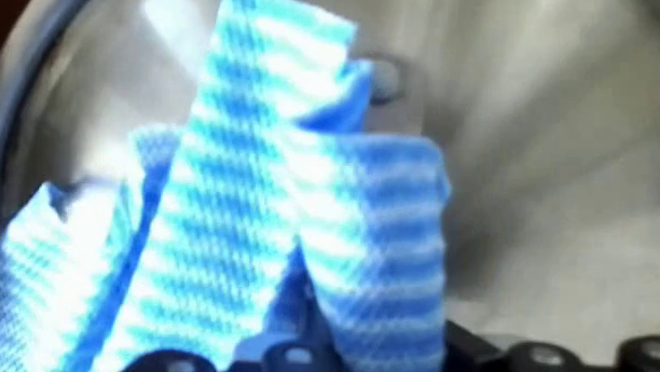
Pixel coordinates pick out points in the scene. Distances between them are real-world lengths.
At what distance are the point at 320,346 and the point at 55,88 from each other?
125mm

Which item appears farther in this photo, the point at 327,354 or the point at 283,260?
the point at 283,260

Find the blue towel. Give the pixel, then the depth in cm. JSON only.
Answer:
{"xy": [241, 194], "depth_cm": 16.5}

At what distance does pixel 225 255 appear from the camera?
16.4 centimetres

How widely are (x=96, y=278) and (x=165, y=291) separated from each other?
2.0cm

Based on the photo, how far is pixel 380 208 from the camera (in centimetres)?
14.0

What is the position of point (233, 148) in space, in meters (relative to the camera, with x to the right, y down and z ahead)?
(-0.020, -0.008, 0.167)

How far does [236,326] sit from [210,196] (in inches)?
1.09

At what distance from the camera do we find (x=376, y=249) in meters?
0.138

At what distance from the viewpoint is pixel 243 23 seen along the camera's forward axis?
17.3 centimetres

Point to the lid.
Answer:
(596, 109)

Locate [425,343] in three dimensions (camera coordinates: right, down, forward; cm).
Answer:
(1.6, 2.7, 13.6)

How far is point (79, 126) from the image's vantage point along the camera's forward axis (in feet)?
0.712

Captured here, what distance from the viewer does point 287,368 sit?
124 millimetres

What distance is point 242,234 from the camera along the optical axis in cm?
16.4

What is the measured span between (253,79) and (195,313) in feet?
0.169

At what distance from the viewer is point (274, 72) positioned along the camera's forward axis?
17.1 cm
